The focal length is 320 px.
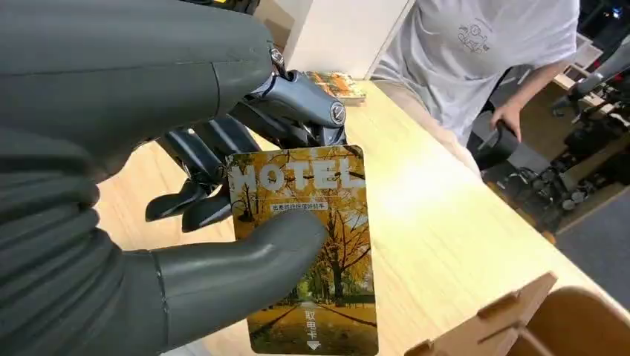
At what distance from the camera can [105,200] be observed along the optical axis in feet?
0.750

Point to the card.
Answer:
(343, 256)
